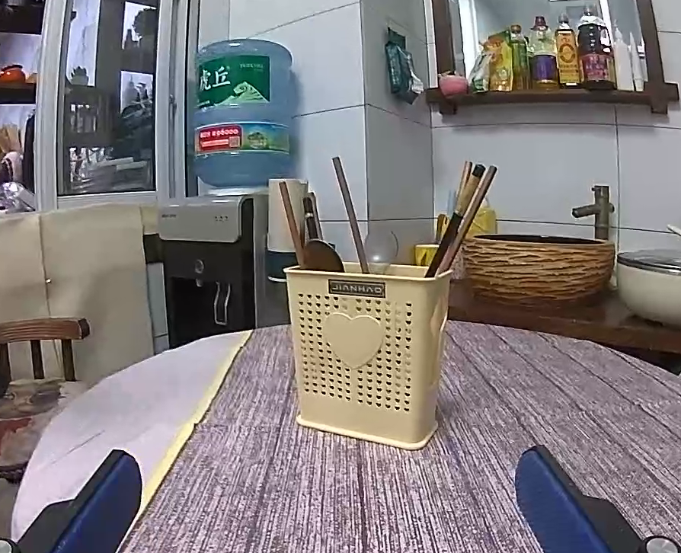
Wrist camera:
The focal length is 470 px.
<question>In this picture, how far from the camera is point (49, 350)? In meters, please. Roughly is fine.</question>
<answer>0.88 m.</answer>
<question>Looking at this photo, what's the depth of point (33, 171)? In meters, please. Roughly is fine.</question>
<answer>0.98 m.</answer>
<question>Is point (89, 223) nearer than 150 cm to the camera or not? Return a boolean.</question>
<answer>True</answer>
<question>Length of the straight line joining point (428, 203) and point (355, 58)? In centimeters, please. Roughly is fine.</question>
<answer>52 cm.</answer>
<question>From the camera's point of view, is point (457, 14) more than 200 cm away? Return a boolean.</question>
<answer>False</answer>
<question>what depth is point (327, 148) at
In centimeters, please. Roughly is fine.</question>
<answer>120 cm.</answer>
